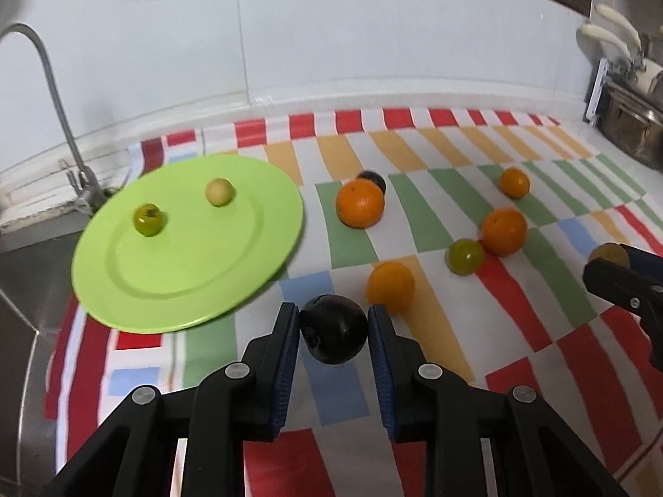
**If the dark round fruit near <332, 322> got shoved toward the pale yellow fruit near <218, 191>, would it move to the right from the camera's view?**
no

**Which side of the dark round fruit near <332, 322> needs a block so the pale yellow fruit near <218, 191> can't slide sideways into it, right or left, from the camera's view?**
left

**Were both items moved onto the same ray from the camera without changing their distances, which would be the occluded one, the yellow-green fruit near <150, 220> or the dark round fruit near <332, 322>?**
the yellow-green fruit

